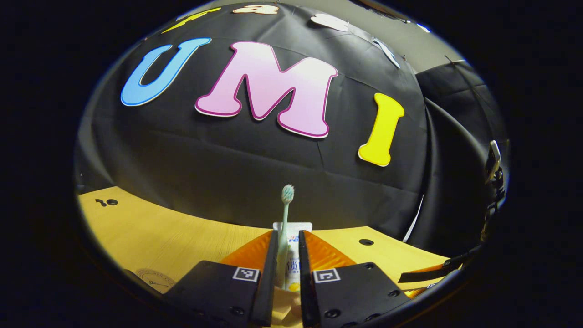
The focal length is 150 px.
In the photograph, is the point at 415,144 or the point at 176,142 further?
the point at 415,144

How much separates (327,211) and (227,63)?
1.912ft

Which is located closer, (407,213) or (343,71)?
(343,71)

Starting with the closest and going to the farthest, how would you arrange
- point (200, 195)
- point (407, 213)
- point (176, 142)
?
point (176, 142), point (200, 195), point (407, 213)

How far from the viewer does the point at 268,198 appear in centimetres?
37.4

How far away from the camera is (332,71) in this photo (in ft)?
1.21

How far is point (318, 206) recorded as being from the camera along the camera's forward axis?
0.42 meters

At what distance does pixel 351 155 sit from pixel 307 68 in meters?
0.34

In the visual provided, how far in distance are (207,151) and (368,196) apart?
0.52 metres

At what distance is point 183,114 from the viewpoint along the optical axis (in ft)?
0.88

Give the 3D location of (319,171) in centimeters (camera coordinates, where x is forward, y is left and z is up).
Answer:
(40.1, -8.1, -1.3)

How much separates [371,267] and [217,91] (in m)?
0.43

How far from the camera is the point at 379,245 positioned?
13.49 inches

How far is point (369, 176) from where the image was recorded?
44.6cm

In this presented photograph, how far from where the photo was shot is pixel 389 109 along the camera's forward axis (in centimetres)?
44.1

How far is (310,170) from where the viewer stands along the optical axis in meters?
0.39

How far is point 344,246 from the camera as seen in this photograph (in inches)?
13.11

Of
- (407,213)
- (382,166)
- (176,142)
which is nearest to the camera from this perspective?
(176,142)

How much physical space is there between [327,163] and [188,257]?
16.84 inches

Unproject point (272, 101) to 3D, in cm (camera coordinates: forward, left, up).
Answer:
(33.5, 4.6, 19.2)

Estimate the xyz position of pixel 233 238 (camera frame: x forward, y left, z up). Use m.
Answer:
(0.301, 0.141, -0.198)

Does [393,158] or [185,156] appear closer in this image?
[185,156]

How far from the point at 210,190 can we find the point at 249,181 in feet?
0.35
